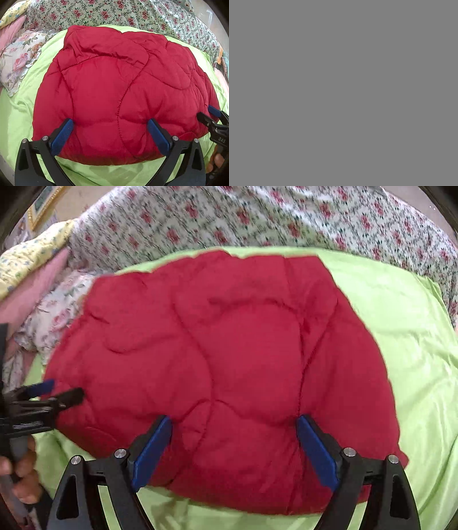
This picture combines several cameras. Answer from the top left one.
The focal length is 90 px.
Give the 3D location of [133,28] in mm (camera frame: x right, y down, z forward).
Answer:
(119, -345, 364)

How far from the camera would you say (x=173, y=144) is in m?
0.054

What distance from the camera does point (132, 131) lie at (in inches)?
3.80

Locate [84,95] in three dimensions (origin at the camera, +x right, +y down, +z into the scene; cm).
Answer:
(-3.3, 0.3, 10.9)

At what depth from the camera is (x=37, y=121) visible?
9.4 centimetres

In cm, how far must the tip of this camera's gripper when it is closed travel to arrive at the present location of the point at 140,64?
9.7

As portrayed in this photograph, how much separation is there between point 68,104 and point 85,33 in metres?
0.166

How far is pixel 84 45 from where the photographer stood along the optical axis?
152mm

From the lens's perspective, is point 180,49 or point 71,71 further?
point 180,49

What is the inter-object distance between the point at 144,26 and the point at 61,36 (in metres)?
0.458

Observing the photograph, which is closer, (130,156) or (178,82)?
(130,156)

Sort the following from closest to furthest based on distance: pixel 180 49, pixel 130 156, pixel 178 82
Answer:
pixel 130 156 < pixel 178 82 < pixel 180 49

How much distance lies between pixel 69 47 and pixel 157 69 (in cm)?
18.4

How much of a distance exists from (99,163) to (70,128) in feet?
0.206

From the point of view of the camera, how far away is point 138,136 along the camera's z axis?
0.094 metres

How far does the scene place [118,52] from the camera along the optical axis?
0.150m

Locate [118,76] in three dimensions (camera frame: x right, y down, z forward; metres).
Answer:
(0.011, -0.023, 0.118)

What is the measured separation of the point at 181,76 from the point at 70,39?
0.820ft

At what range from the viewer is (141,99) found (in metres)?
0.104

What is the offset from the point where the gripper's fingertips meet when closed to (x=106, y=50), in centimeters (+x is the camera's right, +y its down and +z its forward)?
(-0.6, -11.4, 1.8)

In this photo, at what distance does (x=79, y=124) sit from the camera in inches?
3.99

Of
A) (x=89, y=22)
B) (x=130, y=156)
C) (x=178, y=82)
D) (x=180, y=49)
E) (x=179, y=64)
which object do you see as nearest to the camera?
(x=130, y=156)

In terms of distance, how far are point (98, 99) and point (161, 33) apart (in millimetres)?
585

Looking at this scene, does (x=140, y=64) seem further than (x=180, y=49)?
No

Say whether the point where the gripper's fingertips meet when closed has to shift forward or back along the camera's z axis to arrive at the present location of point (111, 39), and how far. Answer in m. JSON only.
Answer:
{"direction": "forward", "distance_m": 0.033}

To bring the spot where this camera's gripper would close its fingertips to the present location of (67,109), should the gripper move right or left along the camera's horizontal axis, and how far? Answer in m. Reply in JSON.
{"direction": "left", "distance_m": 0.056}

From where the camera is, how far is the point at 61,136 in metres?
0.070
